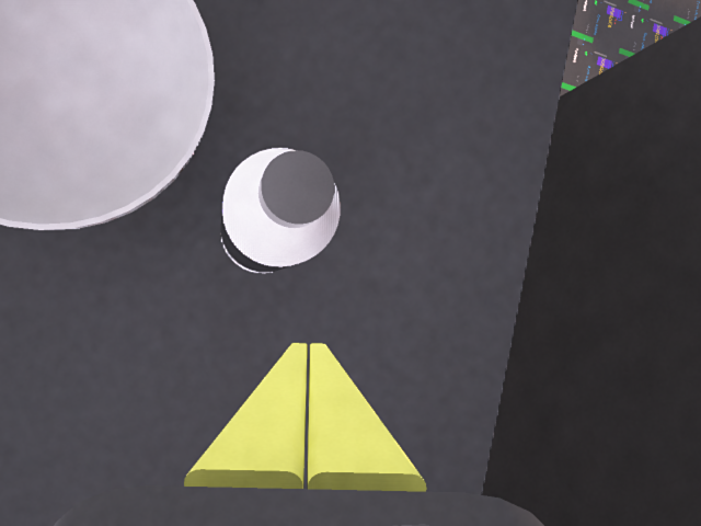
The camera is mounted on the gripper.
Question: Which is farther out, the bottle at (286, 202) or the spot at pixel (16, 427)?
Answer: The farther one is the spot at pixel (16, 427).

Question: Which one is less deep in the scene, the spot at pixel (146, 248) or the spot at pixel (655, 226)?
Answer: It's the spot at pixel (146, 248).

Question: Estimate how far from the lens the spot at pixel (61, 94) is.
Answer: That's 12 inches.

Question: The spot at pixel (10, 140): less than 24 inches from camera? (yes/no)
Answer: yes

Question: What distance is the bowl at (38, 102) from the camera at?
Answer: I'd estimate 12 inches.

